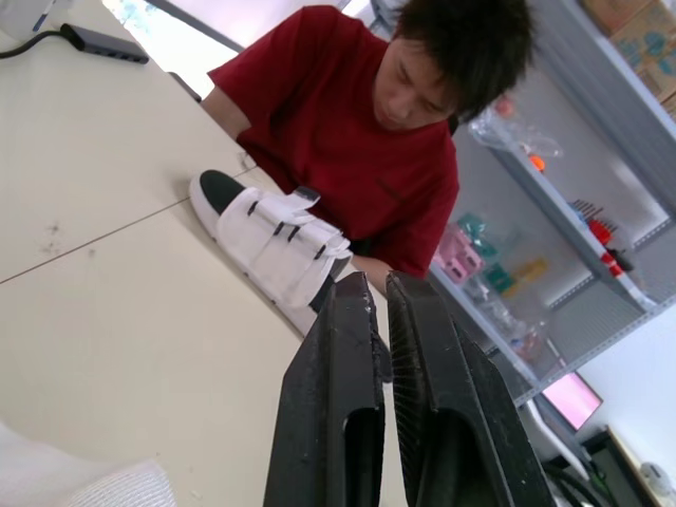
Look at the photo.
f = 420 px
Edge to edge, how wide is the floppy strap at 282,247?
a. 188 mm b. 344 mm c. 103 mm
c
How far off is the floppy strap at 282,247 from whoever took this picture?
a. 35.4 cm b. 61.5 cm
a
